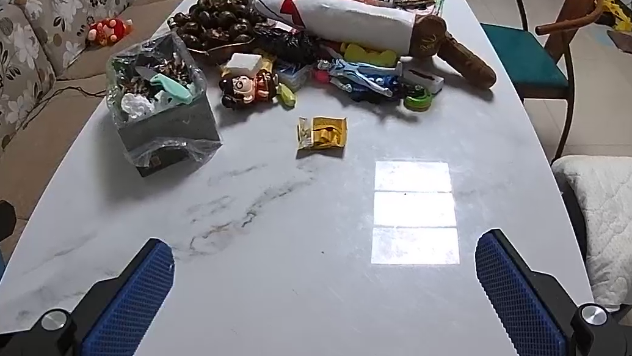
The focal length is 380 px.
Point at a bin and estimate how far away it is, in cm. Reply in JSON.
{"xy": [162, 102], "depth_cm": 48.1}
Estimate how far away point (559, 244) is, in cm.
37.5
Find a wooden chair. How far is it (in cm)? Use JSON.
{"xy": [528, 62], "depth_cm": 114.8}
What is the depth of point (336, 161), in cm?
50.2
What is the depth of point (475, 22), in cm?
77.5
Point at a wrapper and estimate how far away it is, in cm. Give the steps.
Pixel: (321, 132)
Edges: (297, 136), (347, 136)
Size in pixels = 347 - 297 = 50 px
Physical size ~ 7.0 cm
Depth = focal length * physical size / size in pixels = 380 * 7.0 / 50 = 53.2 cm
